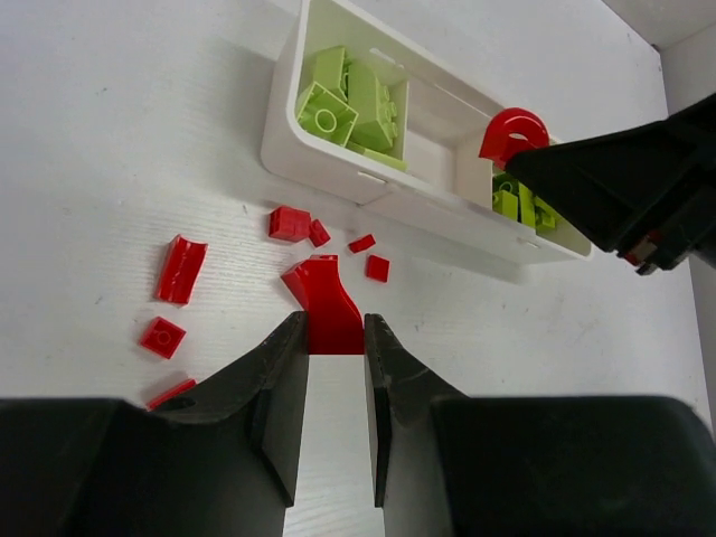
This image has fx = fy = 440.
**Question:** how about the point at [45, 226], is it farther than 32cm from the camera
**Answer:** No.

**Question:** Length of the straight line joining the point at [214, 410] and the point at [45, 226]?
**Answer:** 18.6cm.

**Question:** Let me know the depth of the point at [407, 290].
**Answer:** 32.2cm.

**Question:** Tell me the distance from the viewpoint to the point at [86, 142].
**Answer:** 21.7cm.

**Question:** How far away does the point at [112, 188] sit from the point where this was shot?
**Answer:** 22.0cm.

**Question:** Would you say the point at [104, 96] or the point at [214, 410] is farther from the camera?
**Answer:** The point at [104, 96].

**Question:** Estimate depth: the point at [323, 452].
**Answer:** 26.3cm.

